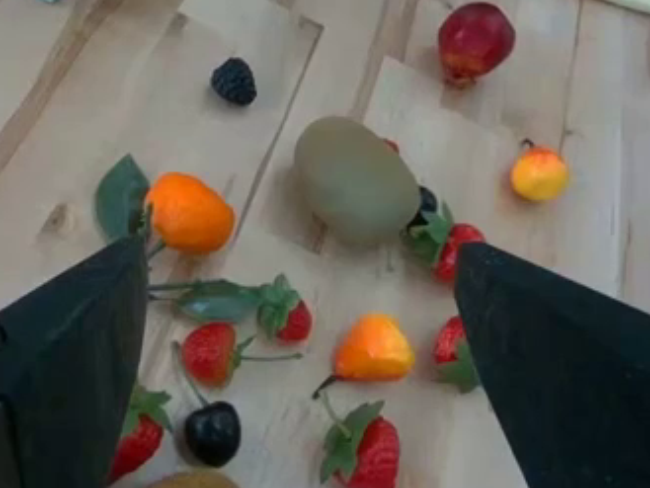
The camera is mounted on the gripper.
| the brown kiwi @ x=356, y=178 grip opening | 7 centimetres |
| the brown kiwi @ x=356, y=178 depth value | 31 centimetres |
